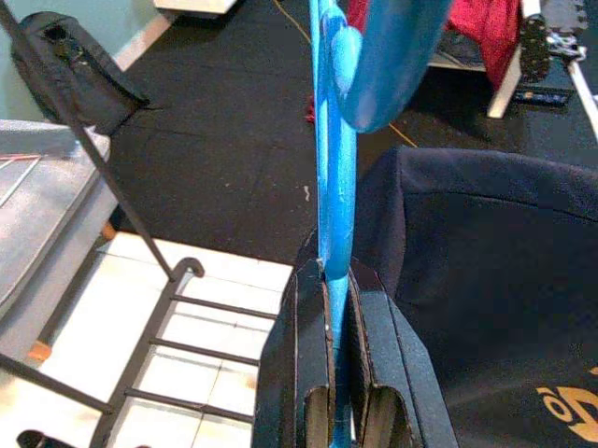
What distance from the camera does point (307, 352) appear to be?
0.226 ft

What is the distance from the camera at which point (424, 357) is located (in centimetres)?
7.2

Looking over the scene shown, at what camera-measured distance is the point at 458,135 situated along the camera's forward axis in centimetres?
128.5

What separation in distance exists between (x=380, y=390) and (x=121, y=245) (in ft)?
3.62

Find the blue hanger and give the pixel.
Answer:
(335, 168)

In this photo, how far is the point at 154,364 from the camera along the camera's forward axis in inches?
33.62

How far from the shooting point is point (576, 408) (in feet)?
0.66

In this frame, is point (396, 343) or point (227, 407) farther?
point (227, 407)

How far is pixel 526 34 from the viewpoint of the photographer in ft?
3.05

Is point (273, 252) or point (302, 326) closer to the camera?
point (302, 326)

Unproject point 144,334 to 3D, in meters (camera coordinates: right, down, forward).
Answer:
(-0.339, 0.255, 0.812)

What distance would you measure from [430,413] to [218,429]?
2.782ft

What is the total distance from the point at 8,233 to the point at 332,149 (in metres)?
0.81

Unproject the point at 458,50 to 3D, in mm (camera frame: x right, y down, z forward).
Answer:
(518, -547, 1220)

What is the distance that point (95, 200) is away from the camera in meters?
0.90

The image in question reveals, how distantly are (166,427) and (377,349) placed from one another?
87.2 centimetres

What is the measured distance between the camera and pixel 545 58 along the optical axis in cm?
92.6
